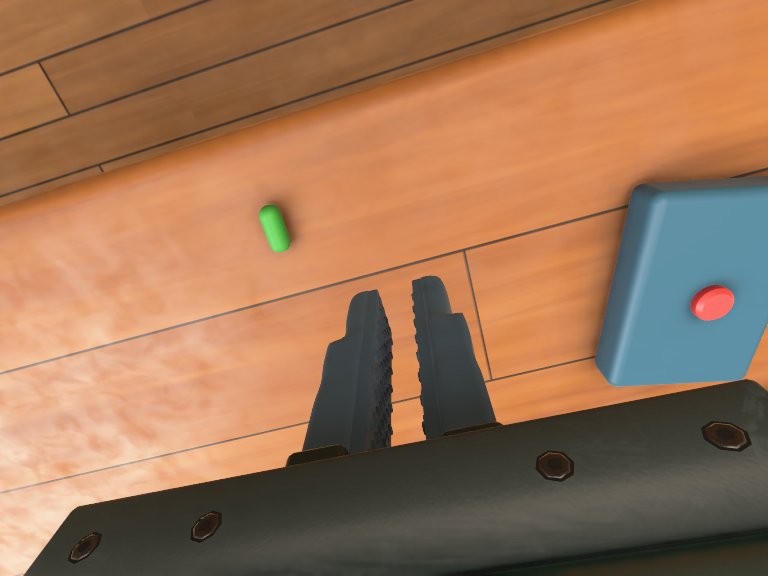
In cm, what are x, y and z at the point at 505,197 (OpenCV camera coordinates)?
(8.6, -6.4, 29.7)

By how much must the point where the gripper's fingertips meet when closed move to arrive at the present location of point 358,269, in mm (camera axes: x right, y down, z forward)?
(-26, -21, 169)

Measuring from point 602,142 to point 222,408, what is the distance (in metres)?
0.375

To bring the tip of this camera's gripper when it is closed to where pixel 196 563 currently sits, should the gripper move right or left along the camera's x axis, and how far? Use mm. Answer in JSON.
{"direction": "left", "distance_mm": 32}

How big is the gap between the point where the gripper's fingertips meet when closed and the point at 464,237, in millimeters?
173

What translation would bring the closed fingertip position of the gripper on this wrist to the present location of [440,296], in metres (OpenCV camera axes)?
(0.011, -0.004, -0.022)

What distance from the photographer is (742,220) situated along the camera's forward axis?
0.271 meters

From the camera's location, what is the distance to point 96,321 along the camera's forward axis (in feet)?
1.112

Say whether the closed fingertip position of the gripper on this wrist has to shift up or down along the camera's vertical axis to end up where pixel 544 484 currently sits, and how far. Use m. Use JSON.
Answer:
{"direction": "down", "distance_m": 0.018}

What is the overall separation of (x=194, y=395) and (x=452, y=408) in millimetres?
351

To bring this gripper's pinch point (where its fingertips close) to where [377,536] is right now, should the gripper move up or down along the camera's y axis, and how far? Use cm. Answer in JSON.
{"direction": "down", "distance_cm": 2.4}

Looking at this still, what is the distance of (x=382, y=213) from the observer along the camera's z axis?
0.301 metres

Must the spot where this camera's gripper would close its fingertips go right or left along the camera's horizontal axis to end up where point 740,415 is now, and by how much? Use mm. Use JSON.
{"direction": "right", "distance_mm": 39}

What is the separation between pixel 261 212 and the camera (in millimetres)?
287

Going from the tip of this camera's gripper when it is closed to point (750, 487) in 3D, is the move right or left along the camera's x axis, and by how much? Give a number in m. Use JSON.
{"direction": "right", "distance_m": 0.034}

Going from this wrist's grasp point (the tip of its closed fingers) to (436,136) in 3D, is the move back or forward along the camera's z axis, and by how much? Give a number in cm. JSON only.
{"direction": "forward", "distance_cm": 12.5}

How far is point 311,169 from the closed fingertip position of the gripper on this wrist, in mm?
170

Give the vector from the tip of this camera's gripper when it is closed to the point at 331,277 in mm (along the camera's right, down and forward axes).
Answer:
(-47, -15, 171)

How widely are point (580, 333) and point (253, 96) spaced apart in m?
0.844

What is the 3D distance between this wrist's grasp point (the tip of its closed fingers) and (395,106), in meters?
0.170
